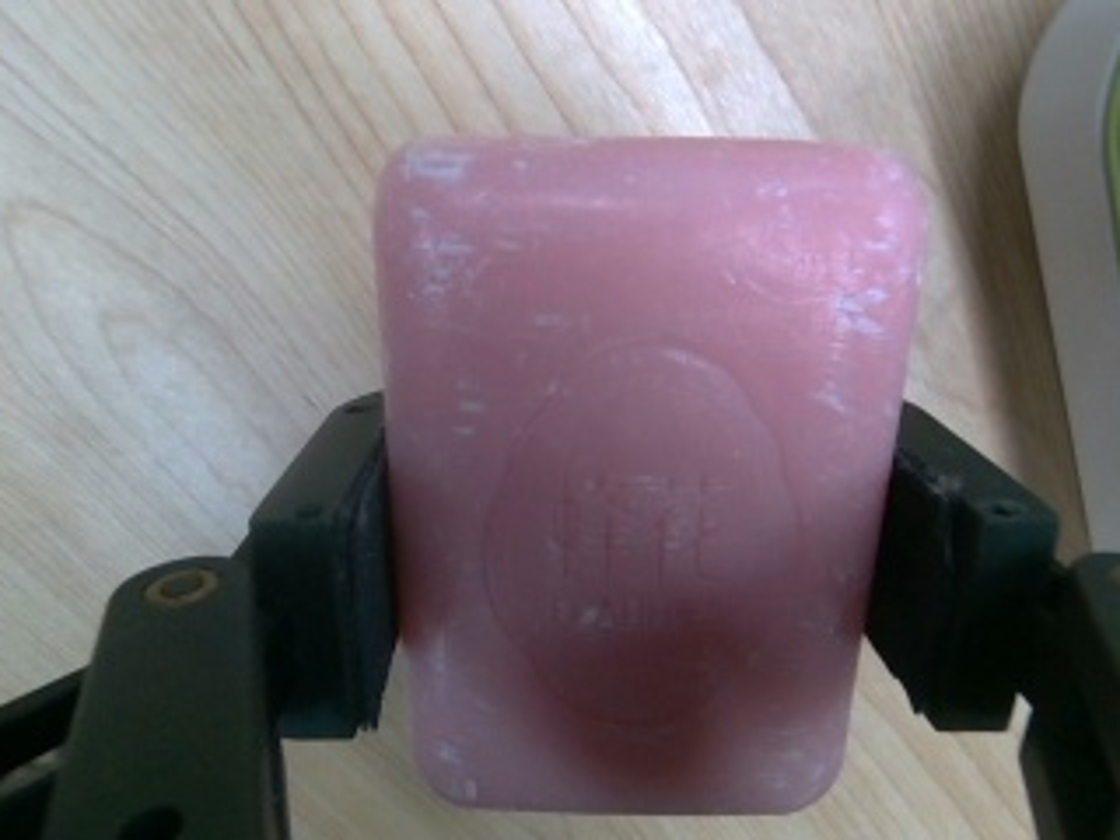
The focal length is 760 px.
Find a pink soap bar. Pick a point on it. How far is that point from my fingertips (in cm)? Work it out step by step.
Where the fingertips would meet: at (636, 463), depth ~ 11.2 cm
Pink soap bar: at (652, 288), depth ~ 6.9 cm
Forward = object depth - fingertip depth = 6.9 - 11.2 = -4.3 cm
Right of the fingertips ~ -0.2 cm
Down from the fingertips ~ -1.8 cm
Straight-line distance = sqrt(forward**2 + right**2 + down**2) = sqrt((-4.3)**2 + (-0.2)**2 + (-1.8)**2) = 4.7 cm
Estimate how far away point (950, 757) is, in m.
0.176
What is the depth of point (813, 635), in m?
0.079
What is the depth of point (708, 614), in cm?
7.9
